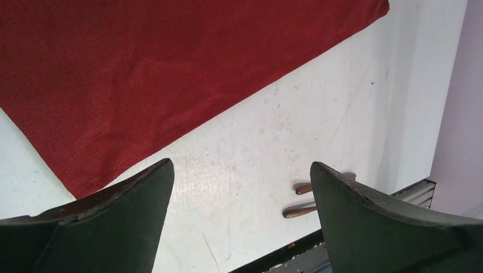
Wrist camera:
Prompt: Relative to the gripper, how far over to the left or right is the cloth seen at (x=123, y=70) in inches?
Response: 4 inches left

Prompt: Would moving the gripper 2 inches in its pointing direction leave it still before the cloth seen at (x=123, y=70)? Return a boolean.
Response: True

